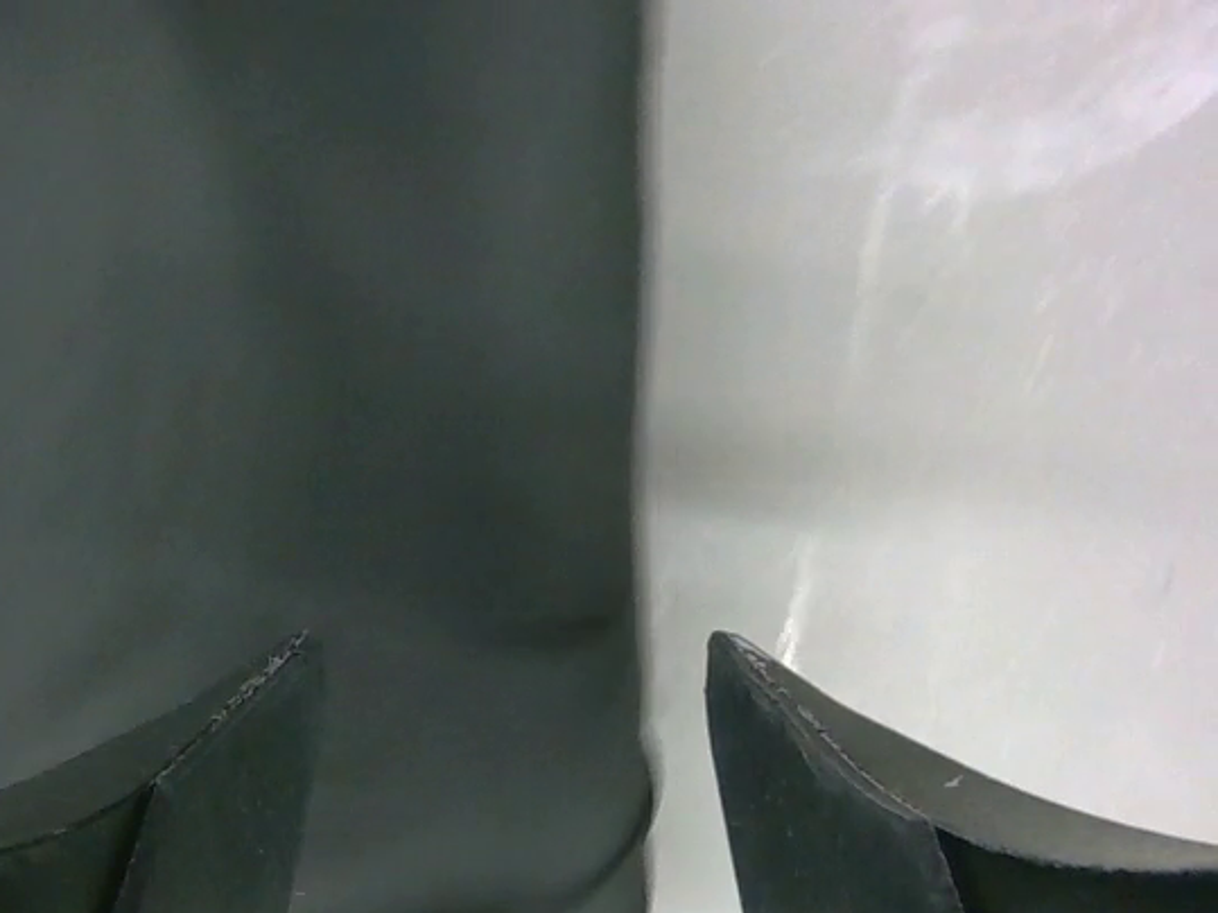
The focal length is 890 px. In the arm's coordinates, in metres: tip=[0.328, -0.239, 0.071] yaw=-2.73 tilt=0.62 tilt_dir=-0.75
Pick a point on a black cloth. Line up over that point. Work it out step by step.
Black cloth: at (206, 322)
Going straight down, the gripper lands at: (553, 597)
Offset right in the image ≈ -0.070 m
Offset up in the image ≈ 0.054 m
Image right, in the arm's axes = (cos(yaw), sin(yaw)) = (cos(-2.73), sin(-2.73)) = (-0.916, -0.400)
Image up, in the arm's axes = (-sin(yaw), cos(yaw)) = (0.400, -0.916)
Move = offset right * image right + offset up * image up = -0.070 * (-0.916, -0.400) + 0.054 * (0.400, -0.916) = (0.086, -0.021) m
Goal = tip + move = (0.328, -0.239) + (0.086, -0.021) = (0.414, -0.260) m
Distance to move = sqrt(0.086^2 + (-0.021)^2) = 0.089 m
Already lined up (within 0.02 m)? 0.089 >= 0.02, so no
